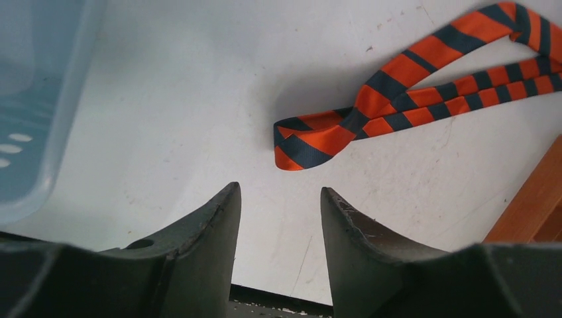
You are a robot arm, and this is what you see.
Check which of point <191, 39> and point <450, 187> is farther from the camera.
Point <450, 187>.
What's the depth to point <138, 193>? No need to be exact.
8 inches.
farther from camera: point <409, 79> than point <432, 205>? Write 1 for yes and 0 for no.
0
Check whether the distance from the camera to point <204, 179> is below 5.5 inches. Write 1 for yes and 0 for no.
0
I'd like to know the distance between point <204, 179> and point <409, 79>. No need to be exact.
8 inches.
